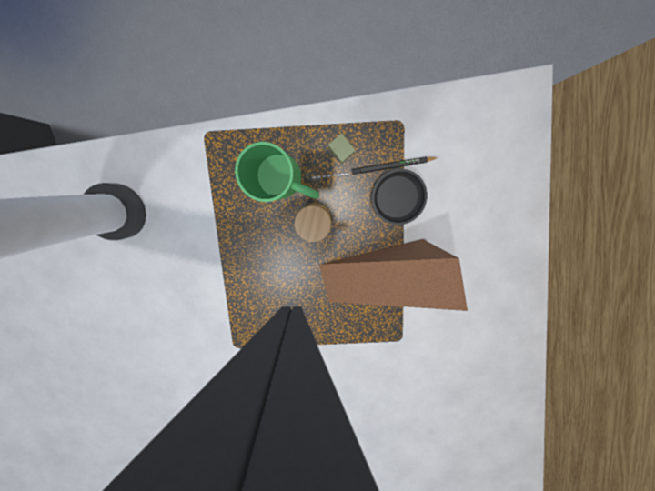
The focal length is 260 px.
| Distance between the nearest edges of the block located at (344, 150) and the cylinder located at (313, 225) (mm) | 70 |
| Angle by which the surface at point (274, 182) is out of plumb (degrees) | 90 |
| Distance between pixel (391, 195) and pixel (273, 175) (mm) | 188 |
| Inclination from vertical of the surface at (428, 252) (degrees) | 0 |
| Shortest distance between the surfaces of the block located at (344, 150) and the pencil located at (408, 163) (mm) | 16 |
